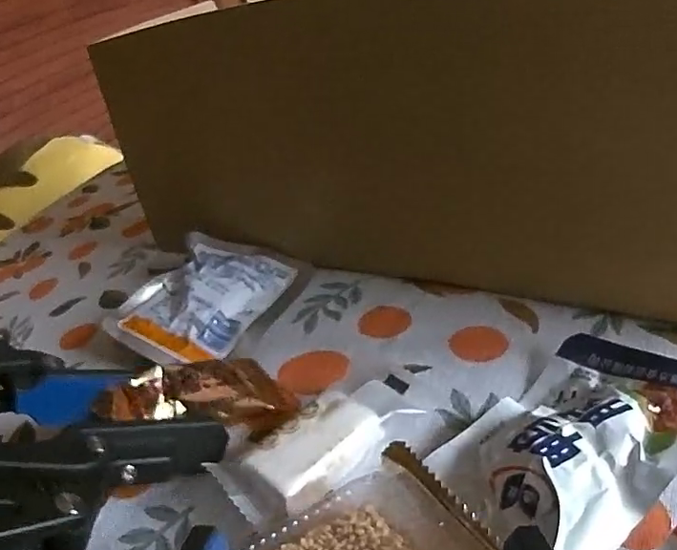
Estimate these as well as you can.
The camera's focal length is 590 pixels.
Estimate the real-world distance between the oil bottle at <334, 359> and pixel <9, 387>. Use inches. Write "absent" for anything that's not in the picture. absent
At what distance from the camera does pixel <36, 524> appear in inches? I'd say 4 in.
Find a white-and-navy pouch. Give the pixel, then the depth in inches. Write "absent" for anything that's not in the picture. <610, 443>, 5 in
